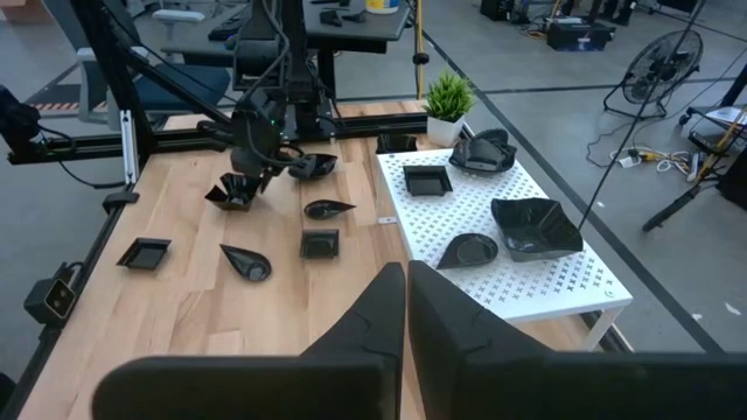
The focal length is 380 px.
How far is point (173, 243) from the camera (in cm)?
64.0
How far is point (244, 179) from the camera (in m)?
0.686
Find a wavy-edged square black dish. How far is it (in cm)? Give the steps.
Pixel: (540, 235)
Edges: (499, 231), (572, 224)
Apparent size = √((572 − 499)² + (231 − 224)²) = 73 px
True size ≈ 8.2 cm
Depth = focal length × true size / apparent size = 380 × 8.2 / 73 = 42.7 cm
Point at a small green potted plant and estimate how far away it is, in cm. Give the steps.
Pixel: (449, 98)
Edges: (429, 138), (460, 78)
Apparent size = √((460 − 429)² + (138 − 78)²) = 68 px
True size ≈ 14.5 cm
Depth = focal length × true size / apparent size = 380 × 14.5 / 68 = 81.0 cm
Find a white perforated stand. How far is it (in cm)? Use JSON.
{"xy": [532, 291], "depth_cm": 40.6}
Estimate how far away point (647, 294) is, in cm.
170.6
